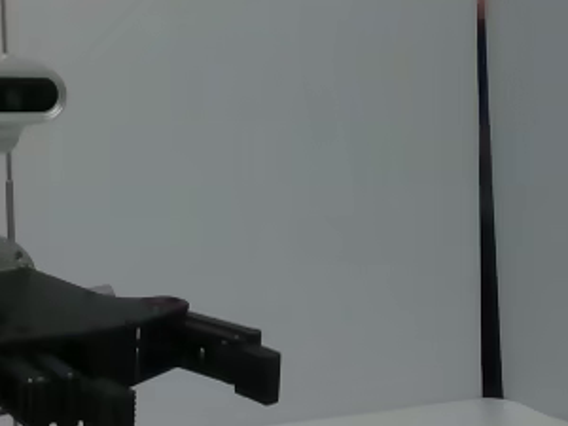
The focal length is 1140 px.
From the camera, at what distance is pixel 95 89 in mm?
873

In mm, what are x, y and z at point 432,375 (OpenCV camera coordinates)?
(129, 141, 1000)

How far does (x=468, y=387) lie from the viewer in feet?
3.33

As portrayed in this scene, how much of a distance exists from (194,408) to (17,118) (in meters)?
0.47

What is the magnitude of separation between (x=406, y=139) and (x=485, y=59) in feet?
0.34

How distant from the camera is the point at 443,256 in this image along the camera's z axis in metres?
0.99

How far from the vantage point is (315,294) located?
0.95 m

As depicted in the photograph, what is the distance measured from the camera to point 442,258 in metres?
1.00

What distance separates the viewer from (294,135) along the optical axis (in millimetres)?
933

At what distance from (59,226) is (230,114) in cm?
15.9

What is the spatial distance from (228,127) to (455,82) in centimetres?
21.3

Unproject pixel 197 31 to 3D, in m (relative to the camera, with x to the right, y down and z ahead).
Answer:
(-0.068, -0.143, 0.897)

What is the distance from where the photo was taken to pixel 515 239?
971 mm

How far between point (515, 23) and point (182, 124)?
0.29 meters

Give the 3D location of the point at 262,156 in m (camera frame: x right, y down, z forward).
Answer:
(-0.018, -0.046, 0.924)

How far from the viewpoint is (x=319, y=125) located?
940mm

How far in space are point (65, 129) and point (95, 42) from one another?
0.231 feet

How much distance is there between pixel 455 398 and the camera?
1.01 metres
